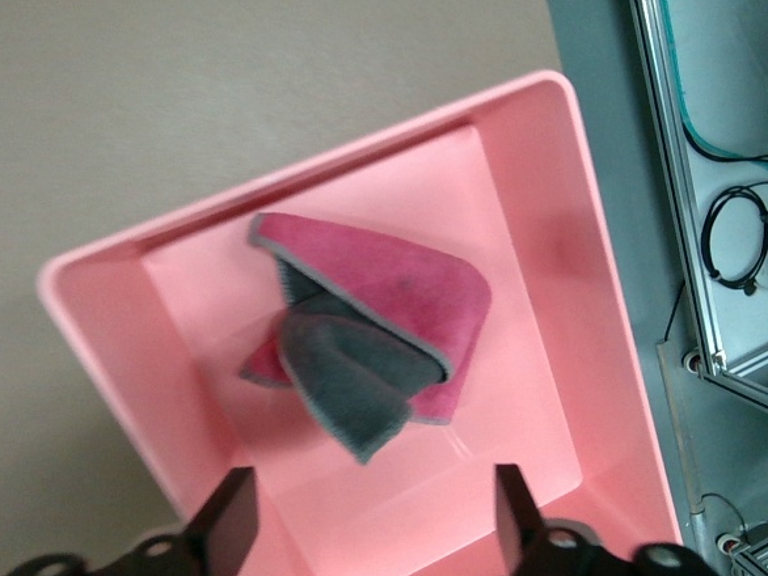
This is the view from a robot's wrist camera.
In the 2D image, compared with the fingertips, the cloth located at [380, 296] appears higher.
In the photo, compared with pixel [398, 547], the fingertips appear higher.
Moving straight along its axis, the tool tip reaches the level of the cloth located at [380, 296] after 6in.
